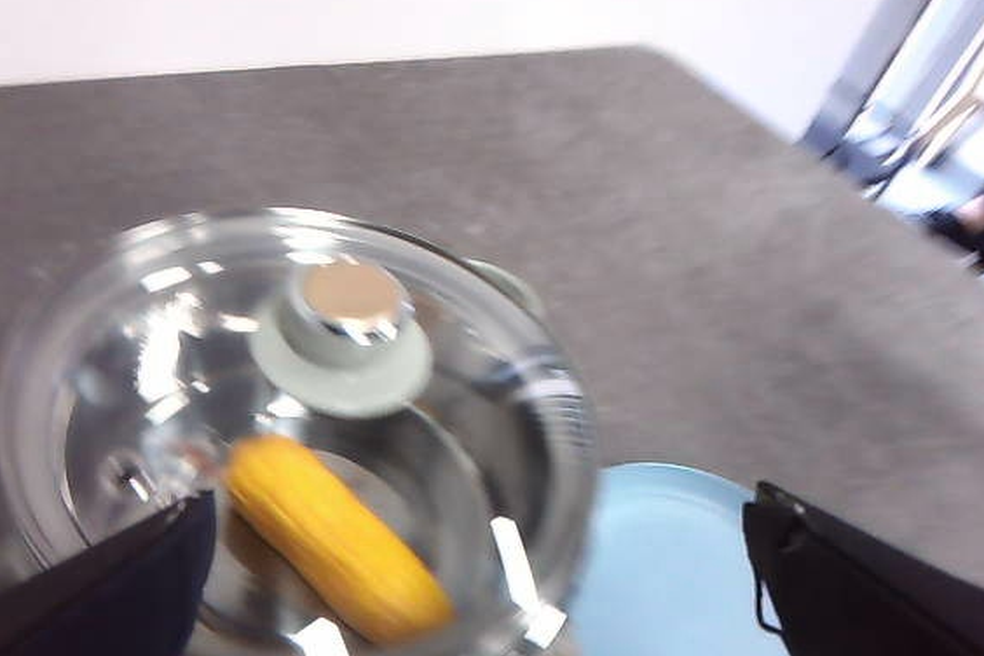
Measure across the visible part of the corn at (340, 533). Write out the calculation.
Real size ≈ 4.1 cm
Edges: (300, 574), (366, 507)
Apparent size = √((366 - 300)² + (574 - 507)²) = 94 px
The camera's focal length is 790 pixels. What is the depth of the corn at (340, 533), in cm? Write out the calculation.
Distance from the camera = focal length · real size / apparent size = 790 · 4.1 / 94 = 34.5 cm
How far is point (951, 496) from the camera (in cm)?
60.4
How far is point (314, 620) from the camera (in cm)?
35.1
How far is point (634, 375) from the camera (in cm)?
61.1
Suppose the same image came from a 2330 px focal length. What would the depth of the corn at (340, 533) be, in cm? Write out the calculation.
Distance from the camera = focal length · real size / apparent size = 2330 · 4.1 / 94 = 101.6 cm
